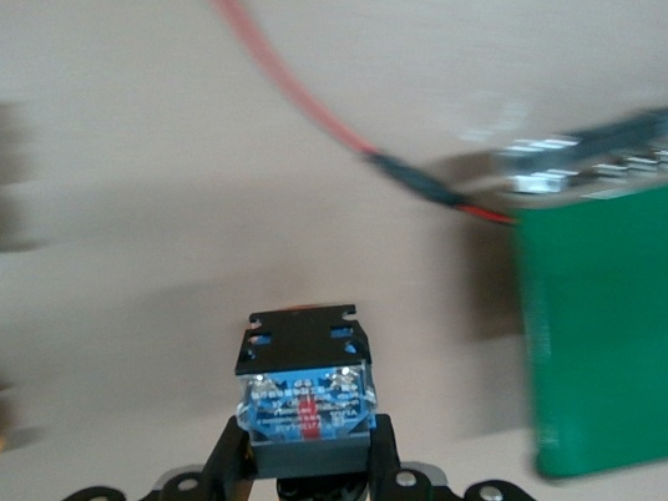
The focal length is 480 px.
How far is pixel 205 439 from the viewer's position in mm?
308

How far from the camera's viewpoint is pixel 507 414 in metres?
0.318

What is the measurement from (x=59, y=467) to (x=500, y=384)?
0.952 ft

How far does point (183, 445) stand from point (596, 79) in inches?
12.87

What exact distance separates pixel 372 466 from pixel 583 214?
149 millimetres

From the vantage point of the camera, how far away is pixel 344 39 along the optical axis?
0.245 meters

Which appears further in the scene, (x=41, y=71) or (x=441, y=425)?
(x=441, y=425)

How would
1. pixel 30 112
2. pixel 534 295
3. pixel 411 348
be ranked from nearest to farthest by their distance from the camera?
pixel 534 295, pixel 30 112, pixel 411 348

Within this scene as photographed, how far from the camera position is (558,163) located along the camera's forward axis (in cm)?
20.5

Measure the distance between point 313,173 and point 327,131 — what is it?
0.93 inches

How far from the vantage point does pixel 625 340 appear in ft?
0.750

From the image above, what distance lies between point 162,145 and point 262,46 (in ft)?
0.237

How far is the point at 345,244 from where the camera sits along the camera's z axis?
27.7cm

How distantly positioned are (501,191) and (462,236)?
33 millimetres

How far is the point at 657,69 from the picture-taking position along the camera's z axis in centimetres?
25.9

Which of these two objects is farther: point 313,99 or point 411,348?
point 411,348

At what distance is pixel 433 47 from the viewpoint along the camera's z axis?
249 millimetres

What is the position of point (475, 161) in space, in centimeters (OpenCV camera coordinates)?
(7.8, -4.9, 26.7)

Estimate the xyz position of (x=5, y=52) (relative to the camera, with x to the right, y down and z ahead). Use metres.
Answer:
(-0.160, -0.096, 0.238)

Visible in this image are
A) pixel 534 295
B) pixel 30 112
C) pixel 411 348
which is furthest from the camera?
pixel 411 348

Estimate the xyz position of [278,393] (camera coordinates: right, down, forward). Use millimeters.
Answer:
(-16, 42, 140)

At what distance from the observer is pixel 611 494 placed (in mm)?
344
